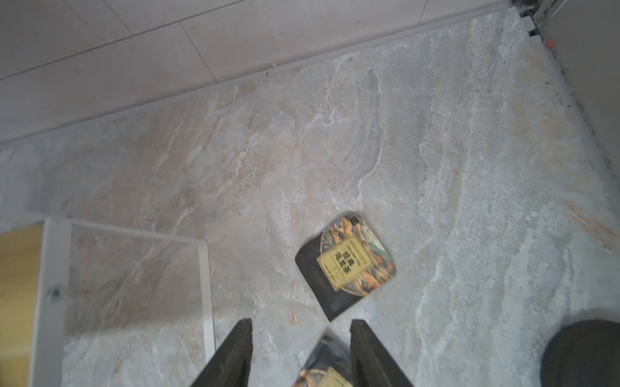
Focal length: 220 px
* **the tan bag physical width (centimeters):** 9.0
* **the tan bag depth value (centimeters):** 24.3
